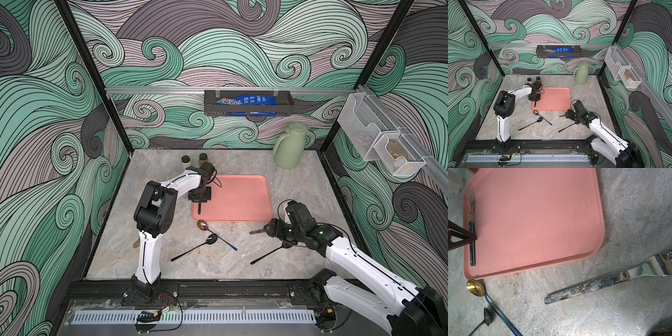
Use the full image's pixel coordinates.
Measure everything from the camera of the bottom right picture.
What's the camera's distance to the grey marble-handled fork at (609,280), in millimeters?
153 mm

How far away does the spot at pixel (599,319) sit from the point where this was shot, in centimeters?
16 cm

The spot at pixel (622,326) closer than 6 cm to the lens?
nope

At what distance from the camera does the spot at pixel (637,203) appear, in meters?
0.14 m

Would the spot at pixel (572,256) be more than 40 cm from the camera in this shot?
nope

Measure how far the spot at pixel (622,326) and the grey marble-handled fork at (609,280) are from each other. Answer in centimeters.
6 cm

